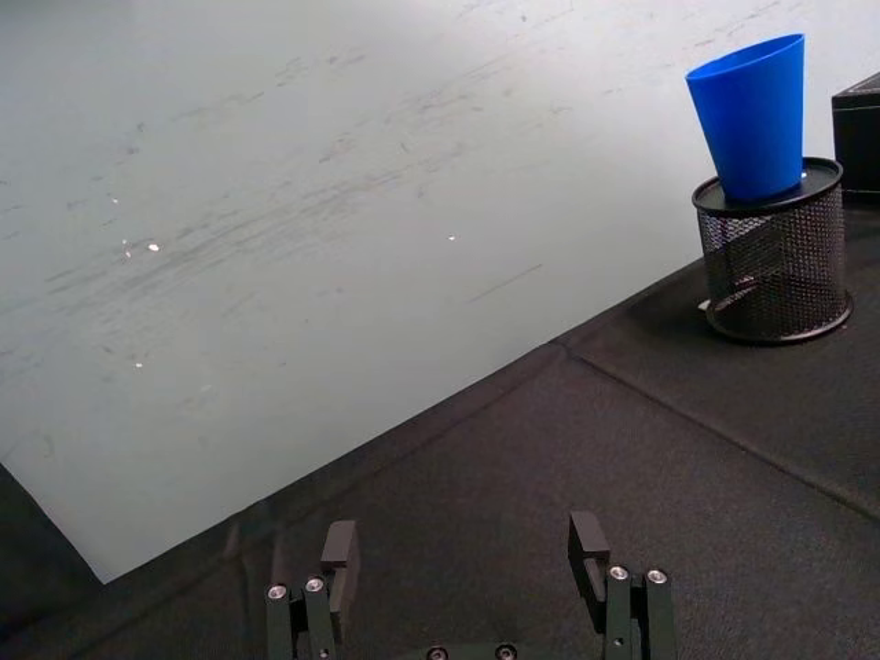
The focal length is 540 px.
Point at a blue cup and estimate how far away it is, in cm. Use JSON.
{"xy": [747, 95], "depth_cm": 30.2}
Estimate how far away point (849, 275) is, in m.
0.387
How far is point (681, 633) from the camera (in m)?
0.222
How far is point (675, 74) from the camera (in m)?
0.726
